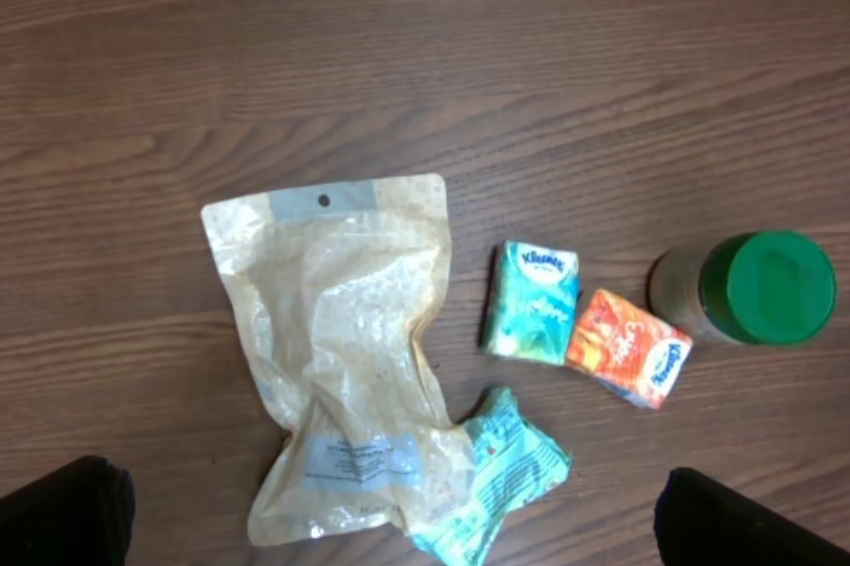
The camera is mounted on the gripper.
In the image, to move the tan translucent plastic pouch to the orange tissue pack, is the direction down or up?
down

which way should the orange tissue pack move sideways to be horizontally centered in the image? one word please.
left

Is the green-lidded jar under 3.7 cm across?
no

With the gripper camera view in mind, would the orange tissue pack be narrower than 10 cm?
yes

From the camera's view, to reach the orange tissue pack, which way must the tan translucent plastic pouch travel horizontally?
right

